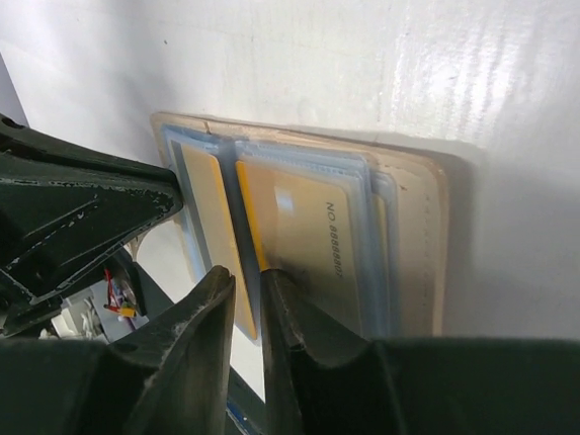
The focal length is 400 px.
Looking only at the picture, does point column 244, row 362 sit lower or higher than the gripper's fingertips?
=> Lower
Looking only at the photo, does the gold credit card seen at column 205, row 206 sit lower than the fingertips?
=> No
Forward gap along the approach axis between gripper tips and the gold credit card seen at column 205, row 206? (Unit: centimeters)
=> 3.5 cm
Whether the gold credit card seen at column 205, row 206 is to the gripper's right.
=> No
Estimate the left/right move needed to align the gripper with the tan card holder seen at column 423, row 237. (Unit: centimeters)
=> Right: 4.4 cm
